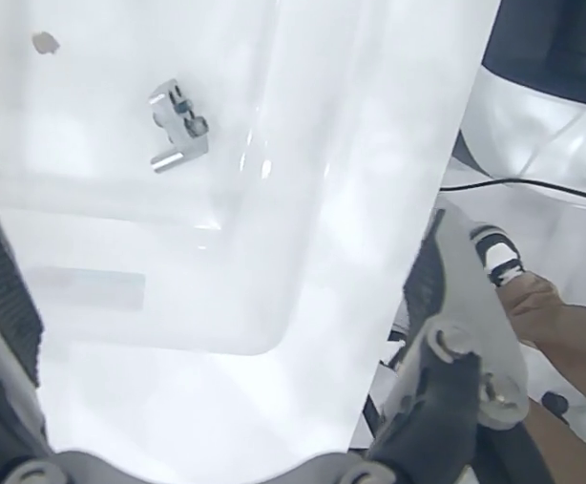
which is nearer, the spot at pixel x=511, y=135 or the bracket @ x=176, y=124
The bracket @ x=176, y=124
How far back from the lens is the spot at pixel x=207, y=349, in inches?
12.7in
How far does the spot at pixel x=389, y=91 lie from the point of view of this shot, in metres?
0.270m
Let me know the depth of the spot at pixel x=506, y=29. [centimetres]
58.5cm
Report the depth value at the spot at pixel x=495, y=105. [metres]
0.612m
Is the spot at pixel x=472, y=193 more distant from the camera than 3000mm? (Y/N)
N
